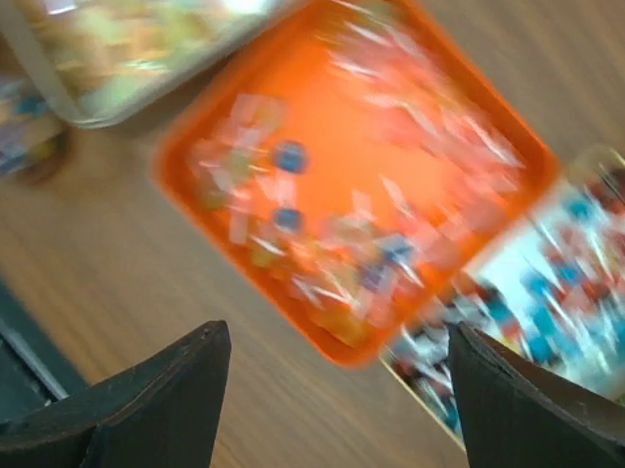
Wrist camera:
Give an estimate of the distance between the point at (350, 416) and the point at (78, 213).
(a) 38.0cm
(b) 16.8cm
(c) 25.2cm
c
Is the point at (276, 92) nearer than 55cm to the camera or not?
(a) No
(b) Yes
b
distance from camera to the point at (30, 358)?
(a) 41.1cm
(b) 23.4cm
a
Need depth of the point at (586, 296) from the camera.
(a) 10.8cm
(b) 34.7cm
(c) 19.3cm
b
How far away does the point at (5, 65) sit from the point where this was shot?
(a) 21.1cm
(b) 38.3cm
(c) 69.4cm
b
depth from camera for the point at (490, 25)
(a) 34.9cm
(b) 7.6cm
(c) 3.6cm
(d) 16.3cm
a
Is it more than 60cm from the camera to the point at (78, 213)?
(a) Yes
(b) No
b
